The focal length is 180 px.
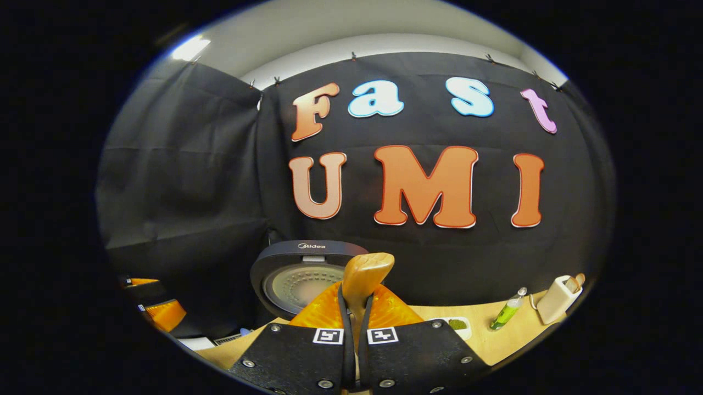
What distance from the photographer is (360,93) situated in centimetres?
62.0

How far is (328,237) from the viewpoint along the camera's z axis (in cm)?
71.4

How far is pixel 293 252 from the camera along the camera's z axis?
0.207 meters

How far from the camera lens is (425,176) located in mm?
541

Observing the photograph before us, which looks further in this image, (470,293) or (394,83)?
(394,83)

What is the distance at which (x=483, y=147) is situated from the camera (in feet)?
1.509

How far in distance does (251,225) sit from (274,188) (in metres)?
0.256

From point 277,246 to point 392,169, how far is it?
1.545 ft

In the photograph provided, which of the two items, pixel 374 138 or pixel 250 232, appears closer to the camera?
pixel 374 138

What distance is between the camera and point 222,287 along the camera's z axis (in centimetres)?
56.8

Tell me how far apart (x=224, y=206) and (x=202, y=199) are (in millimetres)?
128

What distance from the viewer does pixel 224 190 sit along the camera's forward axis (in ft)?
2.217

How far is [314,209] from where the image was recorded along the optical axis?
0.741m

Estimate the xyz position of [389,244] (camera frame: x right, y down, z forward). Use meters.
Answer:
(0.131, 0.180, 0.610)

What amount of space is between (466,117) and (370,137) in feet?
1.257

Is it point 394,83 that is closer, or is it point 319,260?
point 319,260

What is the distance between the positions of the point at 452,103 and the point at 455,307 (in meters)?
0.893

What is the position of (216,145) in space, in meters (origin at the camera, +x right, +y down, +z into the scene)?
(-0.663, -0.306, 0.615)

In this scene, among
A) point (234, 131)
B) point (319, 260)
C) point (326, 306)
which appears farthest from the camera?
point (234, 131)

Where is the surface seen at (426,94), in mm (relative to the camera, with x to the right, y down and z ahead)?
(285, -474, 517)

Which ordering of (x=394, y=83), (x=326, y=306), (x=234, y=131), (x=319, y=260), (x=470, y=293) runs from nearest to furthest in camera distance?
(x=326, y=306), (x=319, y=260), (x=470, y=293), (x=394, y=83), (x=234, y=131)

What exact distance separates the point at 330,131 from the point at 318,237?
20.46 inches

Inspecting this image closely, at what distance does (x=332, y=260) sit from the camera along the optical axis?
0.216 metres
